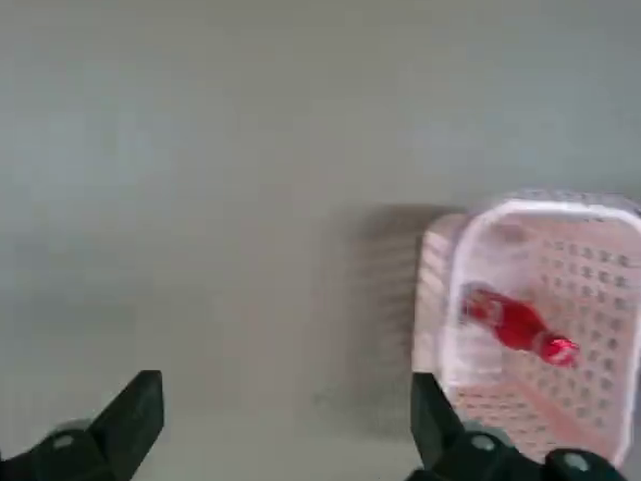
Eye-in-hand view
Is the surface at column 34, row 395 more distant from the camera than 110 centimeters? no
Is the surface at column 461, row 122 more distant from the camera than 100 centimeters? no
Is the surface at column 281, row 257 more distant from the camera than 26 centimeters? yes
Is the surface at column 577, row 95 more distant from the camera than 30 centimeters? yes
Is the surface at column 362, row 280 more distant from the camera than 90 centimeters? no
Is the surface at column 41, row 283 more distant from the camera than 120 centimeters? no
